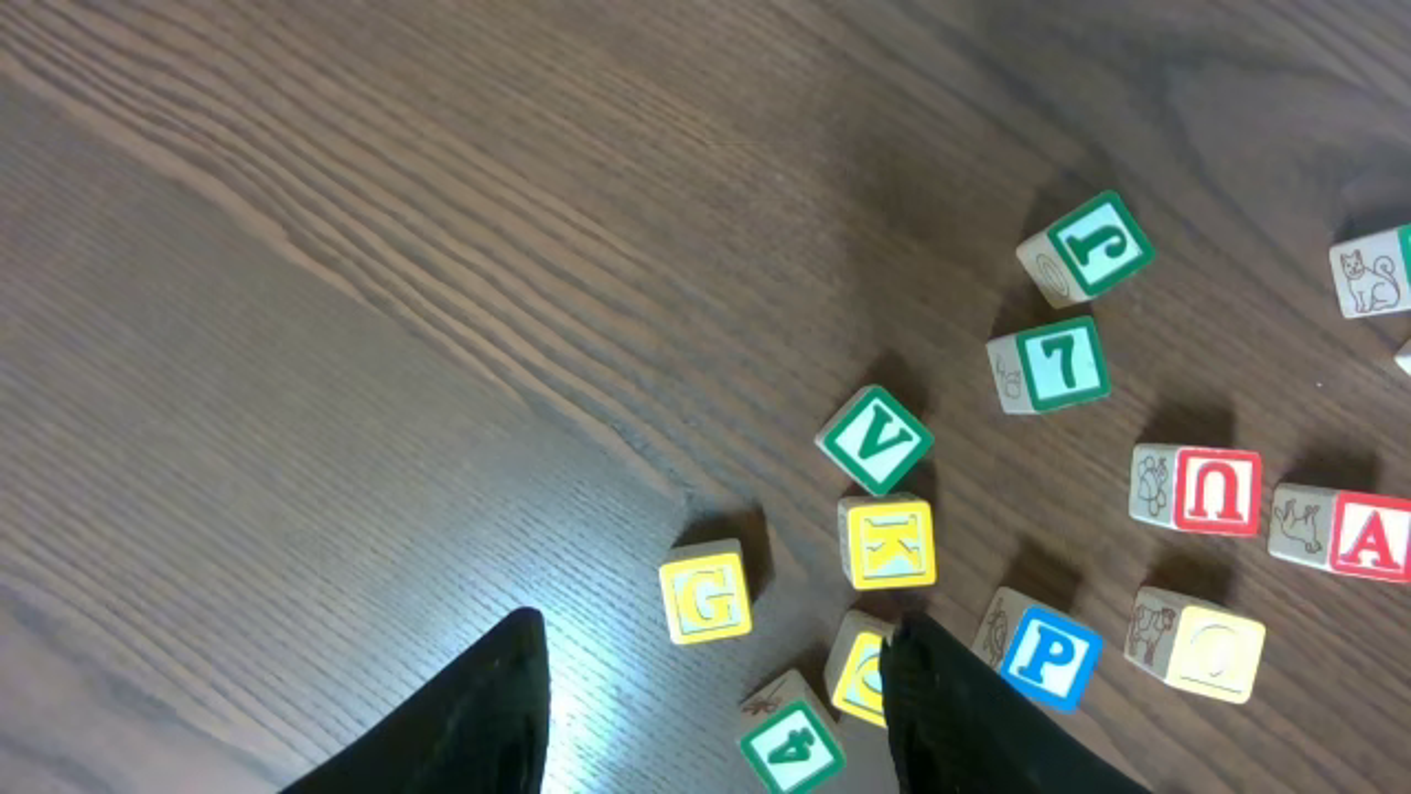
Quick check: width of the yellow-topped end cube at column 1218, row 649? 0.029 m
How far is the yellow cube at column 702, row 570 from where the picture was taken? 0.261 m
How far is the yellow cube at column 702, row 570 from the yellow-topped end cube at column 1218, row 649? 0.186 m
